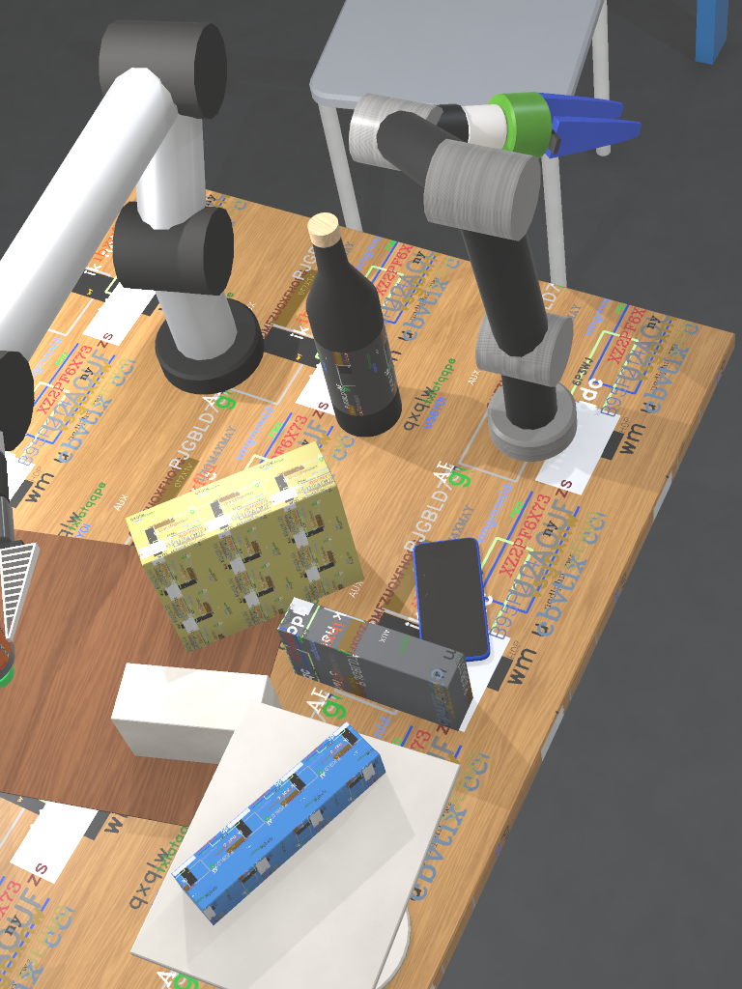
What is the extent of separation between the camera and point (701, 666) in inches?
94.70

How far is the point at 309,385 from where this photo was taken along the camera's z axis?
178.1cm

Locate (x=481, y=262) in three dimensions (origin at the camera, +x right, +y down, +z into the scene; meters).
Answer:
(0.099, -0.208, 1.394)

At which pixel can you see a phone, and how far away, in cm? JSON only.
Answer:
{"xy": [452, 596], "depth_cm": 159.0}

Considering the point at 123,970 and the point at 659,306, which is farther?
the point at 659,306

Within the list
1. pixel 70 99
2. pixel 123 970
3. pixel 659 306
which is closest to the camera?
pixel 123 970

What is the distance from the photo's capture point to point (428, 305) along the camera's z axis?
182.1cm

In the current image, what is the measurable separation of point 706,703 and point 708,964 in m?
0.40

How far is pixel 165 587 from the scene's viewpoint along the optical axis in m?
1.50

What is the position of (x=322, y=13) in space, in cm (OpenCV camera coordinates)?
(-10.7, -105.3, 340.0)

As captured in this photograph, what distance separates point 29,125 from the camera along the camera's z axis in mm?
3337

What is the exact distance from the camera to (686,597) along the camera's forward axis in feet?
8.12

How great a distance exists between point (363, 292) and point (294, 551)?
0.27 meters

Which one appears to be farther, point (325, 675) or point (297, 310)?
point (297, 310)

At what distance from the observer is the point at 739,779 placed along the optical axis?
2296 mm

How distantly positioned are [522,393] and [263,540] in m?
0.32

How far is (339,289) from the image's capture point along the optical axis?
1551mm

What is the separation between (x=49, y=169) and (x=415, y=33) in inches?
38.56
